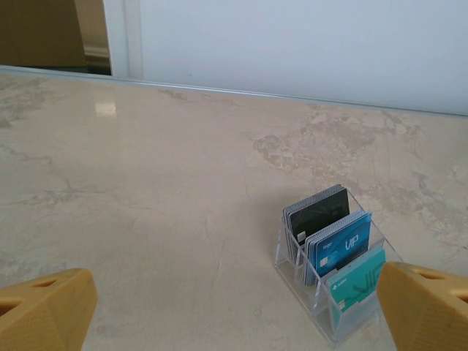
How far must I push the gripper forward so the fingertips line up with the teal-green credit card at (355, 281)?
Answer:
5.3 inches.
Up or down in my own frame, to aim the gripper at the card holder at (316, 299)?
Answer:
Down.
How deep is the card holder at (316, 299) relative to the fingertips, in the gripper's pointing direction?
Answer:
4.8 inches.
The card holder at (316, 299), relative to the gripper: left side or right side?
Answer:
Right.
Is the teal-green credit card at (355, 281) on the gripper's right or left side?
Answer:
Right.
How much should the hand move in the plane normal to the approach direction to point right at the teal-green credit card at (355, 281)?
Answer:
Right: 4.7 inches; down: 5.7 inches.
